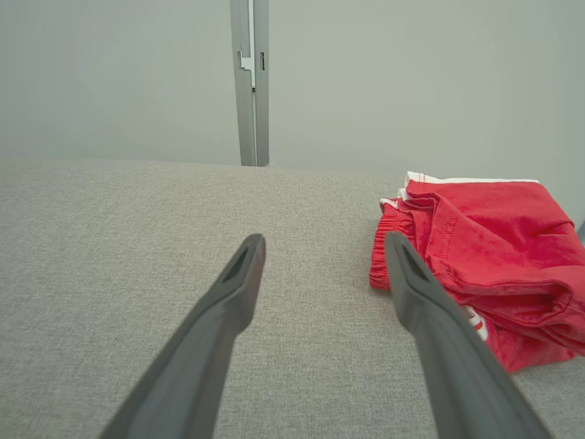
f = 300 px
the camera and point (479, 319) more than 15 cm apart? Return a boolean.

true

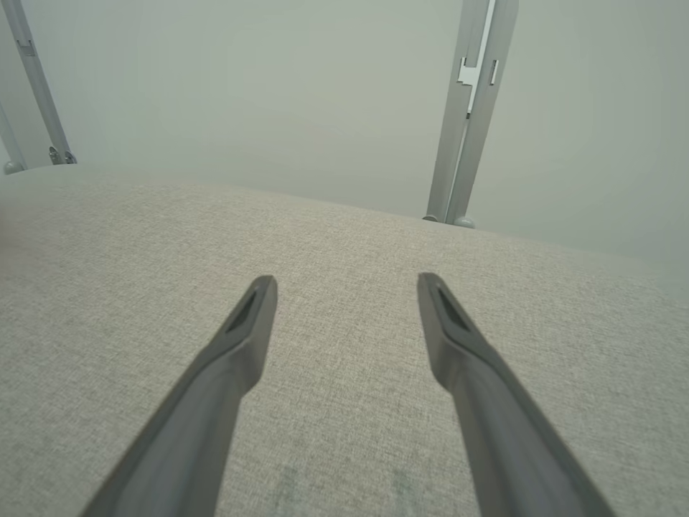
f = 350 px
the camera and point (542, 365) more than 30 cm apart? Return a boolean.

false

